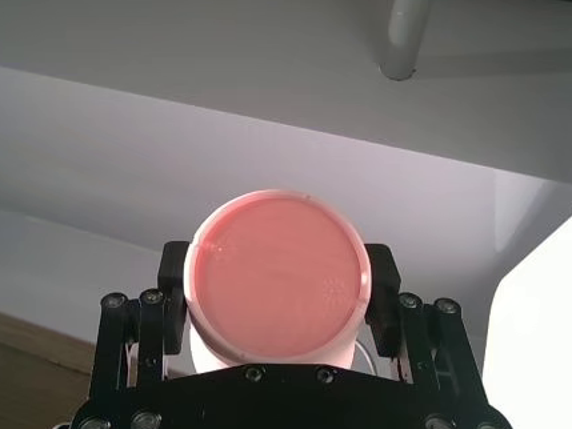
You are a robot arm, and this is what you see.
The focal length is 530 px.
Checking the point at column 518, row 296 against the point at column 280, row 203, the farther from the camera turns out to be the point at column 518, row 296.
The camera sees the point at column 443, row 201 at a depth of 75.0 centimeters.
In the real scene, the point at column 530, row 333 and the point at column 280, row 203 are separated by 58.9 centimeters, point to point.
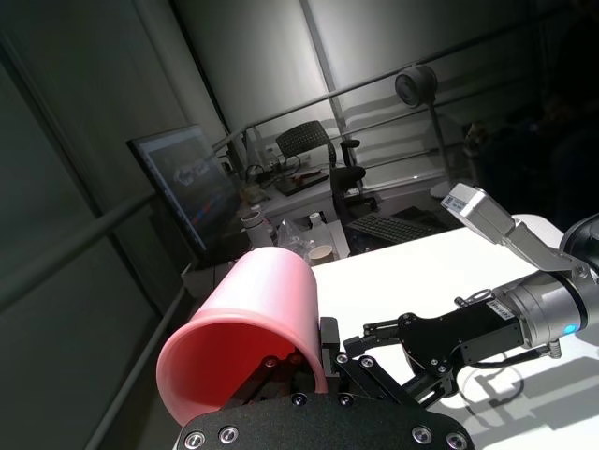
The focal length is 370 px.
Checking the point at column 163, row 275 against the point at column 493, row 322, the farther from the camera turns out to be the point at column 163, row 275.
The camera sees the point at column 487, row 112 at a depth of 291.1 centimeters.
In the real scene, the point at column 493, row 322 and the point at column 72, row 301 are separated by 109.1 centimeters, point to point.
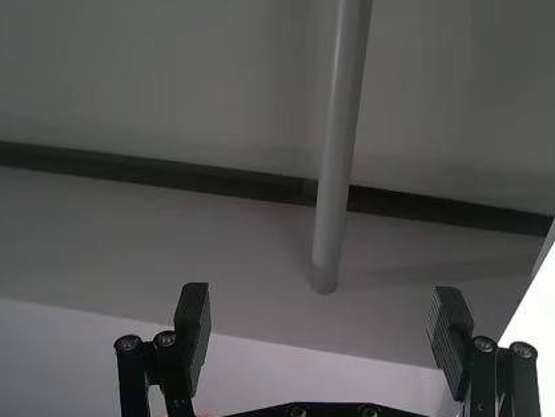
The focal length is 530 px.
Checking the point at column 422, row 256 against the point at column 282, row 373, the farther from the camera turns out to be the point at column 422, row 256.
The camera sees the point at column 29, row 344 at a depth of 92.5 centimeters.
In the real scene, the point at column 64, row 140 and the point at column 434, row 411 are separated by 90.3 centimeters, point to point.
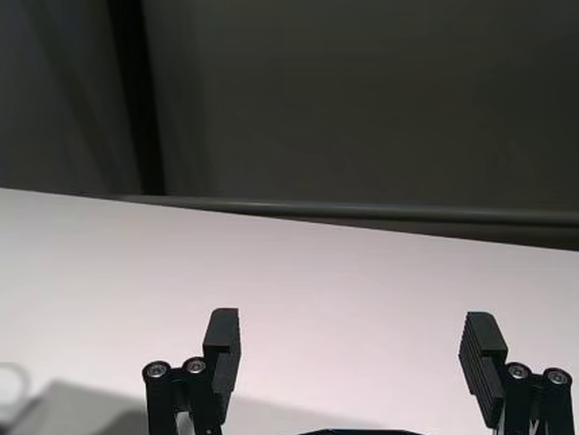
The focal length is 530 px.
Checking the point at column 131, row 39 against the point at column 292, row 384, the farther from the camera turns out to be the point at column 131, row 39.
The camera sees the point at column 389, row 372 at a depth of 30.4 centimeters.
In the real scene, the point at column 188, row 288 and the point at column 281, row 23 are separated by 59.1 centimeters, point to point.
